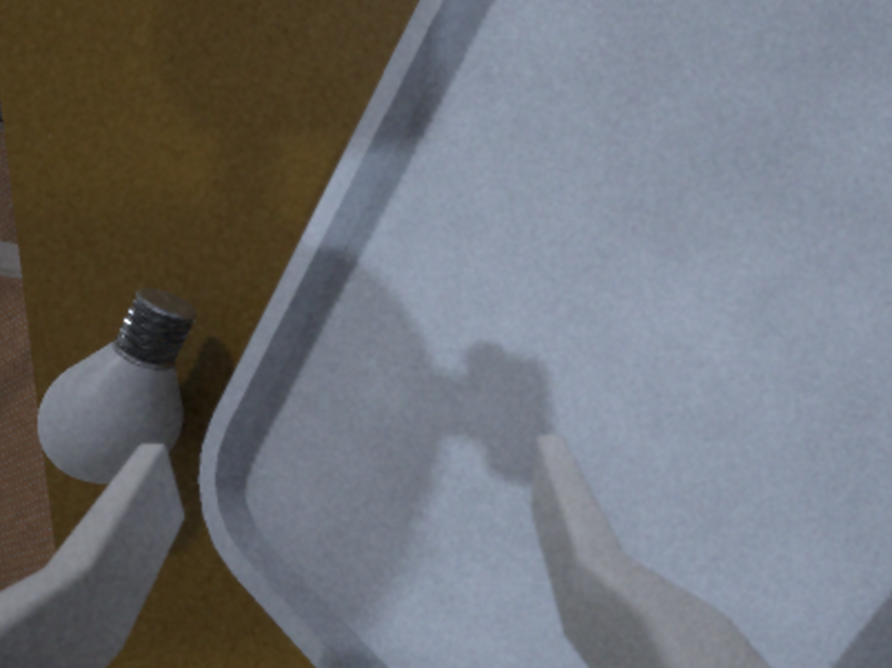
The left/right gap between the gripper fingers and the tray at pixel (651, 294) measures 58 millimeters right.
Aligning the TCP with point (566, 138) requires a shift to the right.
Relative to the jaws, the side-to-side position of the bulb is 67 millimeters left.
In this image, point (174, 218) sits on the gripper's left.
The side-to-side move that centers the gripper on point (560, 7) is 44 millimeters right.
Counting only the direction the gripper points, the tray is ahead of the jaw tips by 30 millimeters.
